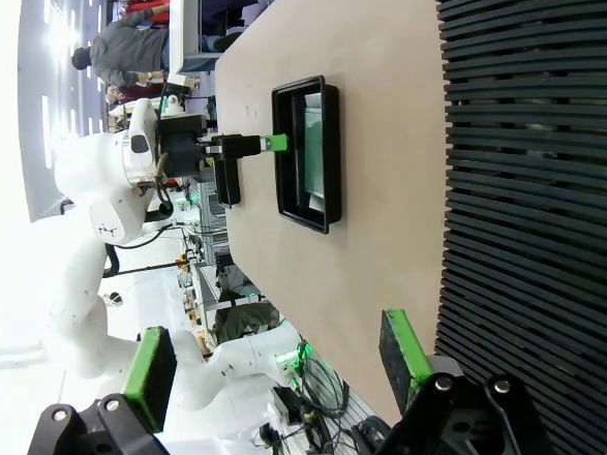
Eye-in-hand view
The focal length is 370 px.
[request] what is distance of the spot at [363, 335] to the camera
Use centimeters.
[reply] Estimated at 46.1 cm.
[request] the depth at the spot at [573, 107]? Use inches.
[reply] Looks like 6.4 in.
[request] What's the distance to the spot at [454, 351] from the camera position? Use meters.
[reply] Estimated at 0.282 m.
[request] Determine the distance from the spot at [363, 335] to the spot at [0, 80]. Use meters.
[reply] About 4.300 m apart.
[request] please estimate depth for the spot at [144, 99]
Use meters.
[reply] Depth: 0.451 m.
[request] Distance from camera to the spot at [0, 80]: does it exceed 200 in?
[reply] No
